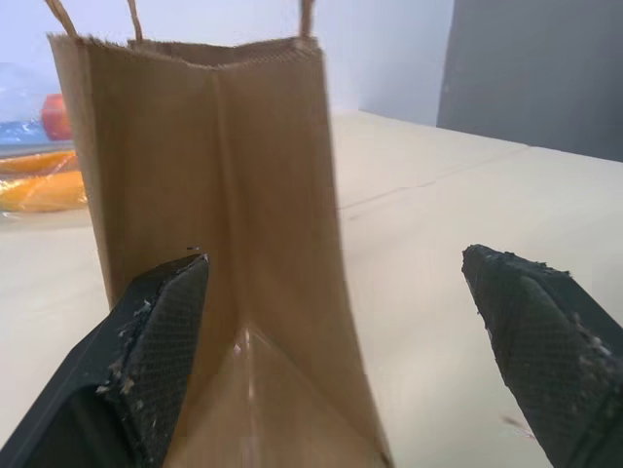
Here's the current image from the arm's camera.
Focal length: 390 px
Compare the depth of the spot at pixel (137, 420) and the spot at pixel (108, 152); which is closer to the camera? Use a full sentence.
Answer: Looking at the spot at pixel (137, 420) and the spot at pixel (108, 152), what sits nearer the lens is the spot at pixel (137, 420).
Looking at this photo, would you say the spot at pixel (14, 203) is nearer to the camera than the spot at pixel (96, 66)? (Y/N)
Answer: N
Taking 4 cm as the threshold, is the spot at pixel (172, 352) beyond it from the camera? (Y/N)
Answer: Y
